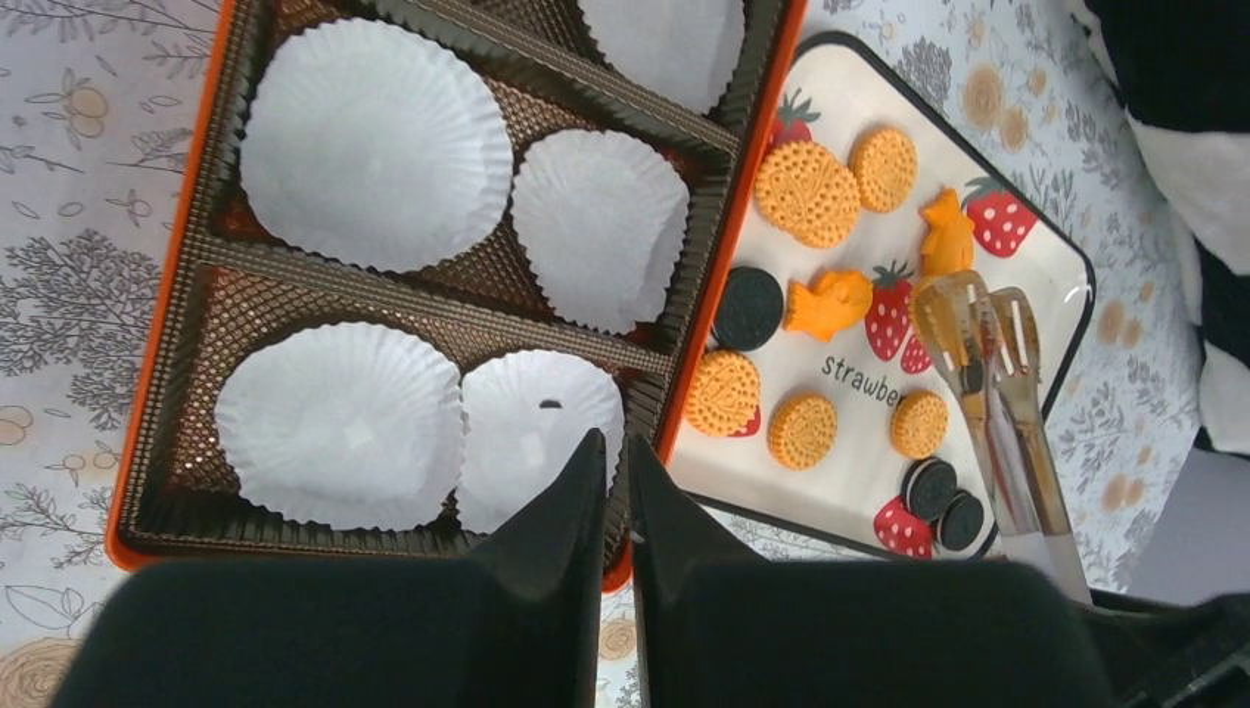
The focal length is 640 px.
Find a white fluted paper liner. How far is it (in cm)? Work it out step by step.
Location: (341, 412)
Opposite edges: (339, 325), (339, 527)
Size in pixels = 527 - 325 = 202 px
Real size ≈ 8.3 cm
Distance = focal length · real size / size in pixels = 640 · 8.3 / 202 = 26.3 cm
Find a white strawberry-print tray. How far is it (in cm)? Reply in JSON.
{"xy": [848, 96], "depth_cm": 35.8}
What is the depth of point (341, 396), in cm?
26.9
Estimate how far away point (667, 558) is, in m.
0.08
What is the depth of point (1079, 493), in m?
0.58
